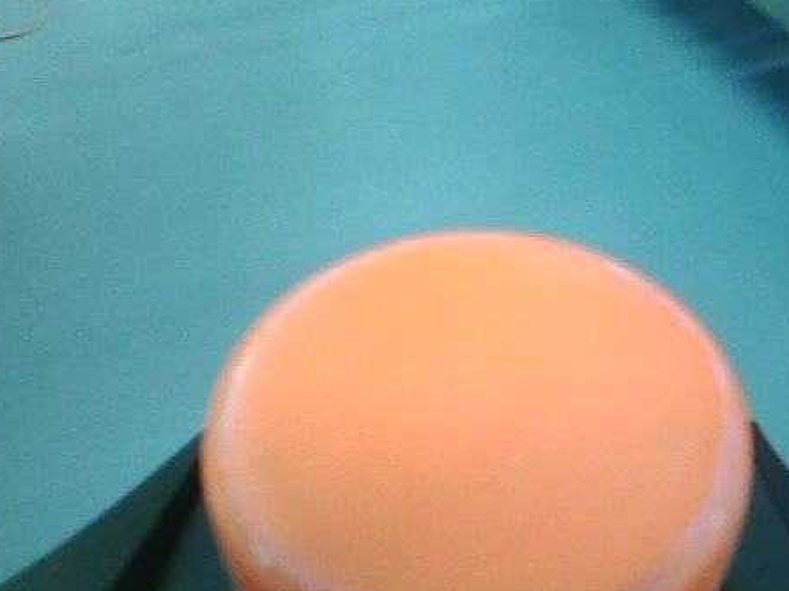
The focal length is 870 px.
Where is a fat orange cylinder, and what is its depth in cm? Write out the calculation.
Position in the image: (478, 432)
Edges: (202, 463), (752, 463)
Apparent size = 752 - 202 = 550 px
Actual size ≈ 4.9 cm
Distance from the camera = focal length × actual size / apparent size = 870 × 4.9 / 550 = 7.8 cm
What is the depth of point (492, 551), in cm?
7.0
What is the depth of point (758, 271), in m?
1.513
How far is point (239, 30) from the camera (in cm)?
229.6
